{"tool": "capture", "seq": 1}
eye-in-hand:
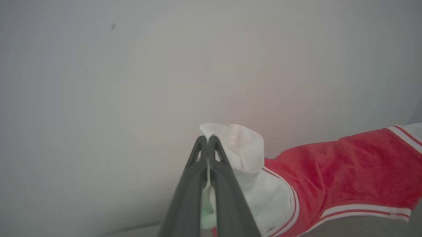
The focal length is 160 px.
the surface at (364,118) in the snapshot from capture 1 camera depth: 39.6 cm.
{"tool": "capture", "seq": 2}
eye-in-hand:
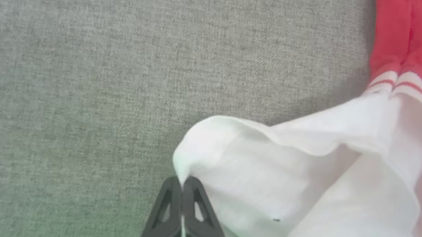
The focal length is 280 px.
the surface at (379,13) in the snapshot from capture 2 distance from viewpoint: 13.8 cm.
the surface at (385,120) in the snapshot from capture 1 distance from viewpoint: 40.0 cm.
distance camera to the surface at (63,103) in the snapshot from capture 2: 10.1 cm.
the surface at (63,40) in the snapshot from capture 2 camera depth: 10.6 cm.
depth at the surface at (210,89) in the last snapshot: 11.5 cm.
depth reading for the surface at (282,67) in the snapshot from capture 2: 12.5 cm.
